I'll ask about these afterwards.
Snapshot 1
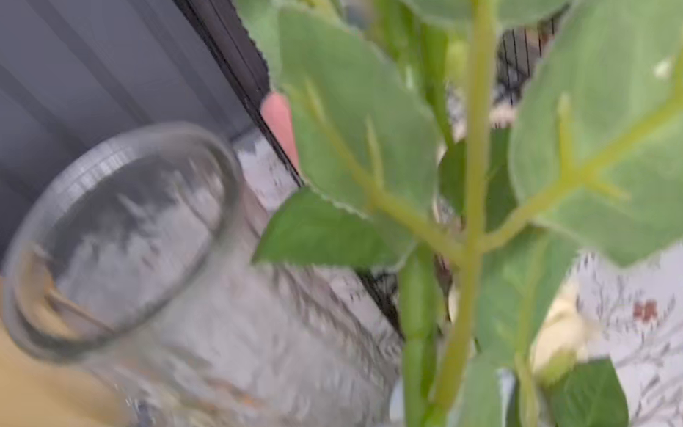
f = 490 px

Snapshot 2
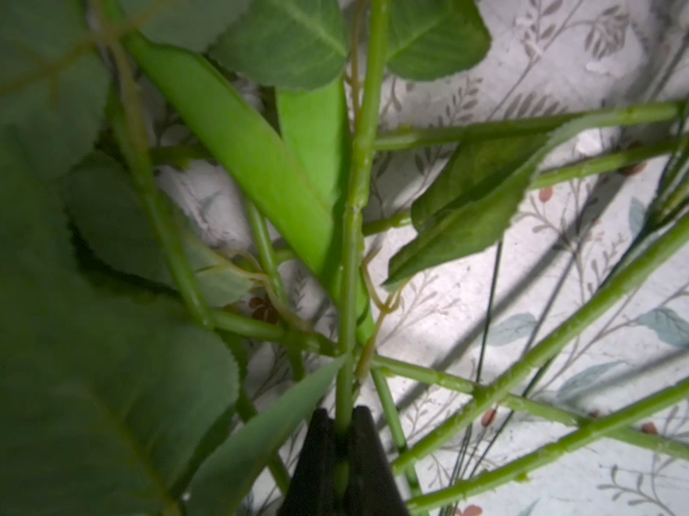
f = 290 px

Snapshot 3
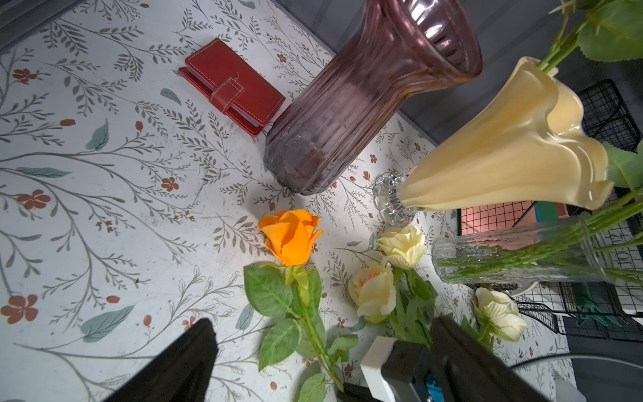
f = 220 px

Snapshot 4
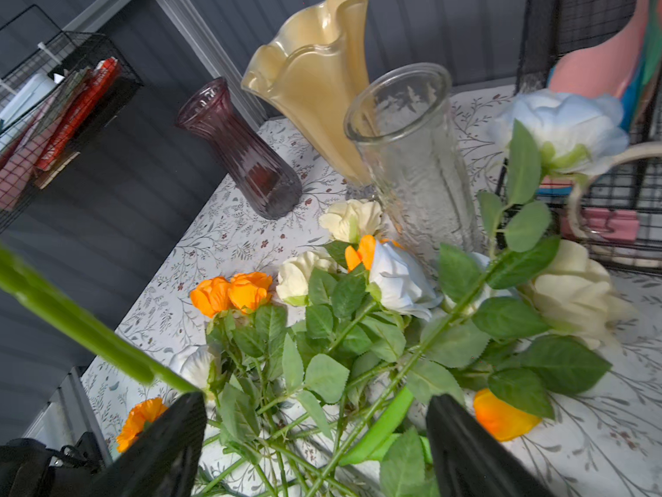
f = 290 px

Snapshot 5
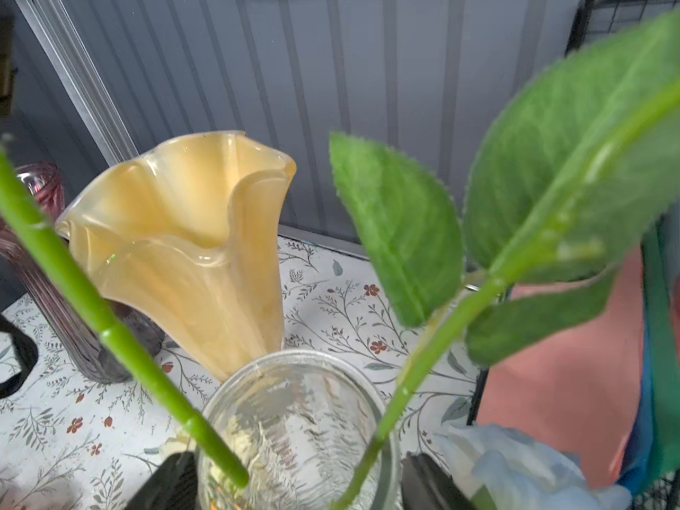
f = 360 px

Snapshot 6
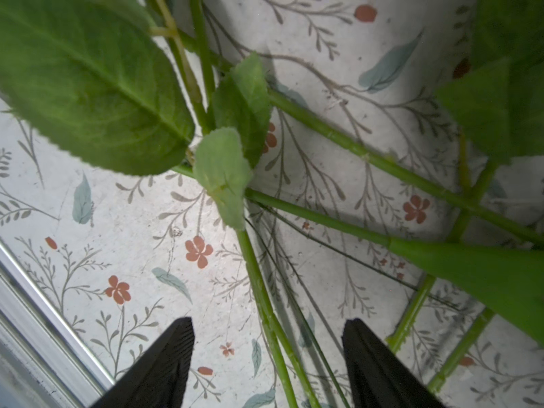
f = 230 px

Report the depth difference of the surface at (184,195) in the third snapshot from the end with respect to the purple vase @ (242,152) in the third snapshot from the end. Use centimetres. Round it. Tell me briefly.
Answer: by 30 centimeters
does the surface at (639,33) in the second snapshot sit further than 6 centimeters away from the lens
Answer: Yes.
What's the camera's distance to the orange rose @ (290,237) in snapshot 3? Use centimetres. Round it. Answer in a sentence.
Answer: The depth is 22 centimeters.
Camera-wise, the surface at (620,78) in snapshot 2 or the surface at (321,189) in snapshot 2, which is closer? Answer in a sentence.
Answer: That would be the surface at (321,189) in snapshot 2.
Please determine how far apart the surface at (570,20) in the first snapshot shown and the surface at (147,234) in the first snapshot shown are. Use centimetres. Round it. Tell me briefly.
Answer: Close to 17 centimeters.
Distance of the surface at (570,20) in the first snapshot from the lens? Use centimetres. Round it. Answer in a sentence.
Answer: I'd say 6 centimeters.
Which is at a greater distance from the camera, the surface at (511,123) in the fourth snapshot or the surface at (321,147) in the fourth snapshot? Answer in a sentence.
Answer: The surface at (321,147) in the fourth snapshot is more distant.
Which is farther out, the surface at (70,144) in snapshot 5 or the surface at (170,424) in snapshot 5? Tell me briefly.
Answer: The surface at (70,144) in snapshot 5, by depth.
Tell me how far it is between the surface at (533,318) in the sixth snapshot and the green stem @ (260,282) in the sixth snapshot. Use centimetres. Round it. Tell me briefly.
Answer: Somewhere around 13 centimeters.
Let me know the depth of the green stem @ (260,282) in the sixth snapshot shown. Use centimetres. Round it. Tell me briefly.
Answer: Roughly 13 centimeters.
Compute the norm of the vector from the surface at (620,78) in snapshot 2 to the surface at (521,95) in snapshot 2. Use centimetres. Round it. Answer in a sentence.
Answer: My estimate is 3 centimeters.
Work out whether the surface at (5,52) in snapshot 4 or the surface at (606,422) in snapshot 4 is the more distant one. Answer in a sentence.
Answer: The surface at (5,52) in snapshot 4 is the farther one.
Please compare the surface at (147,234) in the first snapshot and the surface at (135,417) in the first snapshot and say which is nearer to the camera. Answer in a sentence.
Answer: The surface at (147,234) in the first snapshot is the nearer one.
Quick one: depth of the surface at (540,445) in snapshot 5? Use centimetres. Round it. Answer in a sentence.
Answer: That's 18 centimeters.
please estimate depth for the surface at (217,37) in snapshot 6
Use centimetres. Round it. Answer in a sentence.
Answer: Its depth is about 11 centimeters.
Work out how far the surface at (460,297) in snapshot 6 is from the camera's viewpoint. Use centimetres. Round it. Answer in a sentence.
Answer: The camera is 13 centimeters from the surface at (460,297) in snapshot 6.
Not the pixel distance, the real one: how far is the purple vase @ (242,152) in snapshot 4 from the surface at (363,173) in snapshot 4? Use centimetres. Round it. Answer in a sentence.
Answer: It comes to 19 centimeters.
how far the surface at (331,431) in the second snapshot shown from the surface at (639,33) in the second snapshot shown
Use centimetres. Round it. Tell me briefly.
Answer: About 16 centimeters.
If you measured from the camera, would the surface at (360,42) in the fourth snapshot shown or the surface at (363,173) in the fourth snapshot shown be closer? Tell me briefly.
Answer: The surface at (360,42) in the fourth snapshot shown.
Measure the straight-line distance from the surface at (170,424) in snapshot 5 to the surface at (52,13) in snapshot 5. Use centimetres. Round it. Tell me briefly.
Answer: About 59 centimeters apart.
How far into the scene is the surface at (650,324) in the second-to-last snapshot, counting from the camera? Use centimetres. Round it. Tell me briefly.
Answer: Somewhere near 24 centimeters.
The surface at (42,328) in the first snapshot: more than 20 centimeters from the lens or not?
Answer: No.
